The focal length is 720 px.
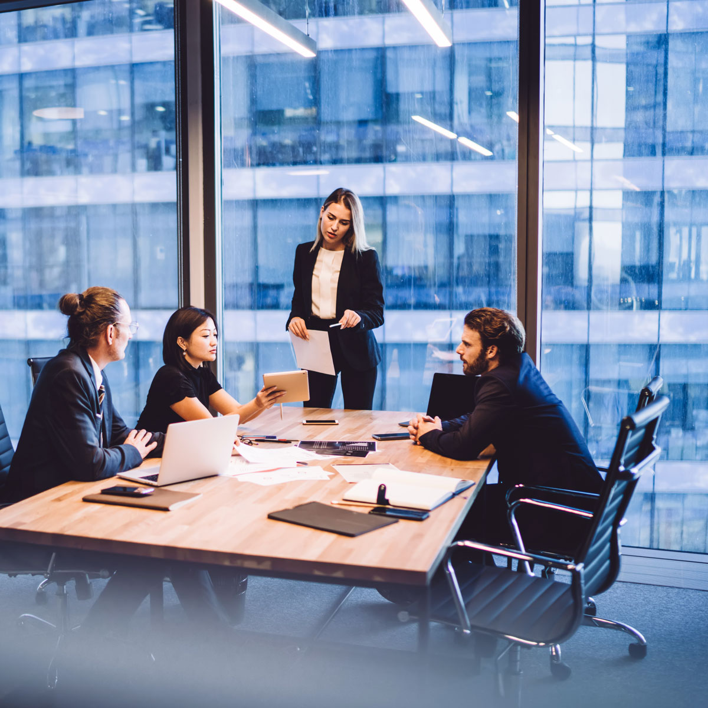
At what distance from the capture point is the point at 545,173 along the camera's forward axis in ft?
12.8

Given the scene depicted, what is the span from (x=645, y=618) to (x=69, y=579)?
2.37m

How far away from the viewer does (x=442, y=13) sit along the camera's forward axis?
153 inches

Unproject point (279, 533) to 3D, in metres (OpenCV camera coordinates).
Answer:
(-0.18, 0.44, 1.77)

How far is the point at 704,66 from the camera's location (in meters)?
3.66

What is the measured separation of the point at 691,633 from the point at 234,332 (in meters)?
3.00

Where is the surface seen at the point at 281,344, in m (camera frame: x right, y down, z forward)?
(-0.46, -0.06, 4.59)

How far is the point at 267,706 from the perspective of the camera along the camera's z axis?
7.80ft

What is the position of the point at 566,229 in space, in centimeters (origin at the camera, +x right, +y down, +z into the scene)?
(114, -67, 390)

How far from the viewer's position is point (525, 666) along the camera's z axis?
8.64 ft

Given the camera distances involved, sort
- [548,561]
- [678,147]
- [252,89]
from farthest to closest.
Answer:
[252,89], [678,147], [548,561]

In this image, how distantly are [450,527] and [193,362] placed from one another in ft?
5.41

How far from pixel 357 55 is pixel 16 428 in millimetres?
3456

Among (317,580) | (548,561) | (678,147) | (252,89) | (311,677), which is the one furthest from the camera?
(252,89)

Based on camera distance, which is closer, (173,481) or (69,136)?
(173,481)

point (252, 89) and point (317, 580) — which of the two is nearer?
point (317, 580)

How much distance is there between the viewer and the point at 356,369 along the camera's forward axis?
3.83 metres

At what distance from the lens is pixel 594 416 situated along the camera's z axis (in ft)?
13.0

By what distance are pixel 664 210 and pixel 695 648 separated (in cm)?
214

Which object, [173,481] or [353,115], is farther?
[353,115]

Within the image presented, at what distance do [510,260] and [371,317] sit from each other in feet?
2.84

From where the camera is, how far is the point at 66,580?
2.74 meters

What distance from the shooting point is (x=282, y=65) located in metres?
4.38
